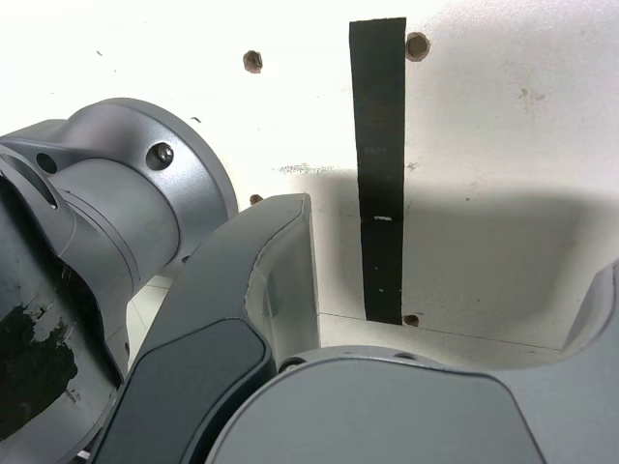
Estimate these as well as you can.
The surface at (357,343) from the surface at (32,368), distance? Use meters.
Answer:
0.161
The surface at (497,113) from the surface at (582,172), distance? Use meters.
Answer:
0.039
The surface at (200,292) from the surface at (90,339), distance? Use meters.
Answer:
0.093
